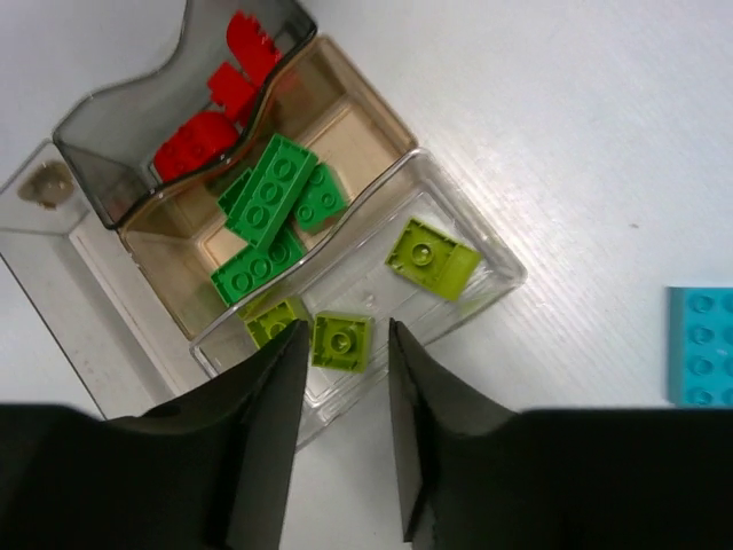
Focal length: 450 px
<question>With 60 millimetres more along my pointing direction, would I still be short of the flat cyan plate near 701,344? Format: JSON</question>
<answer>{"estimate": false}</answer>
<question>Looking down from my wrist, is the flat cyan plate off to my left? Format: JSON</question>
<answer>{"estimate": false}</answer>
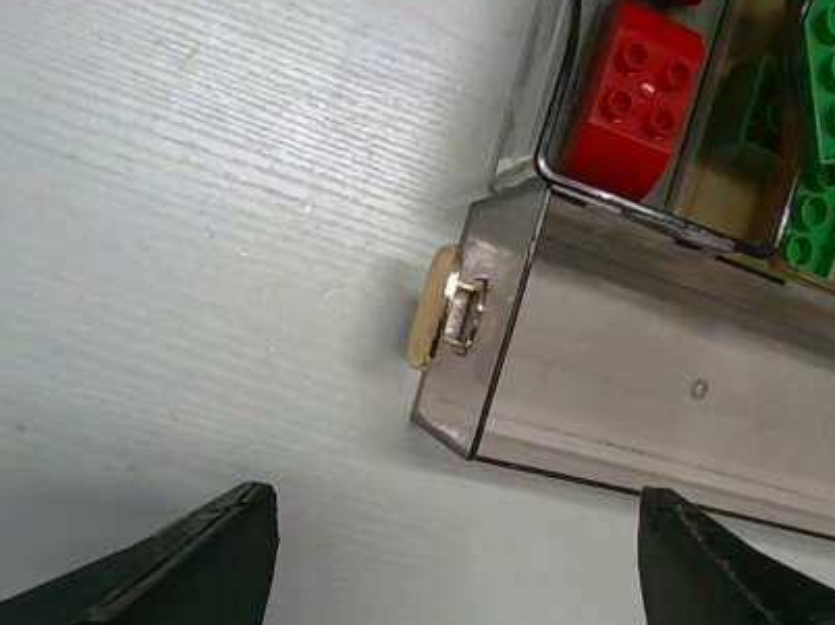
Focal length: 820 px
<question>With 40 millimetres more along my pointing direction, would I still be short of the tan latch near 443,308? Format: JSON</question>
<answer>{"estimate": true}</answer>
